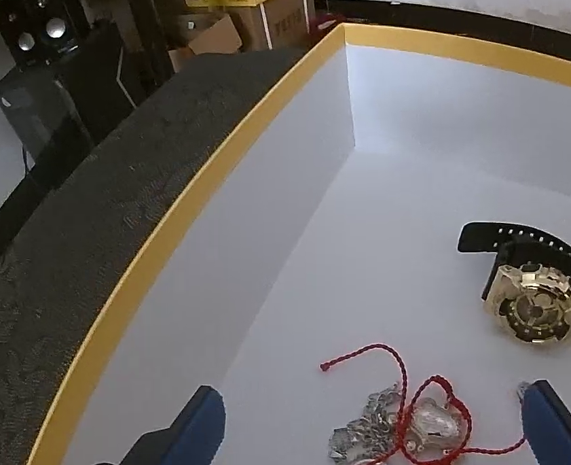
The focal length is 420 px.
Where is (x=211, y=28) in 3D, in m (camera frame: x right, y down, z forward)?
(-0.221, -0.551, 1.028)

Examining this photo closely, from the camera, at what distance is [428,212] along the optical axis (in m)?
0.268

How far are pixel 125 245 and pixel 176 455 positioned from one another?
256 mm

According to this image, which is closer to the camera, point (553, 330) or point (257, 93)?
point (553, 330)

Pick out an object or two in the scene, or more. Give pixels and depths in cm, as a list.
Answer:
- yellow-rimmed box [130, 270]: 14.5 cm
- black strap [548, 255]: 19.9 cm

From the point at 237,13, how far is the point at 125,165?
941mm

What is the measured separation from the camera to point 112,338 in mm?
141

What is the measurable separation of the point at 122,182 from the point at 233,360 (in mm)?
218

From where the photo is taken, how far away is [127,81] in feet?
3.113

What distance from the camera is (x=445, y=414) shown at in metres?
0.183

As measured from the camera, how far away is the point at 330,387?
208 mm

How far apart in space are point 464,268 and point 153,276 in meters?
0.178

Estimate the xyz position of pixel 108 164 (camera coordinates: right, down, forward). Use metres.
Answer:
(-0.179, -0.070, 0.390)

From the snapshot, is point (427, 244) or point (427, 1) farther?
point (427, 1)

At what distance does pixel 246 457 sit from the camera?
7.58 inches

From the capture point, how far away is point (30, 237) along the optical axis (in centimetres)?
35.2

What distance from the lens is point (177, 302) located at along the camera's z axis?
0.173 m

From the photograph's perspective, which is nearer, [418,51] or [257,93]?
[418,51]
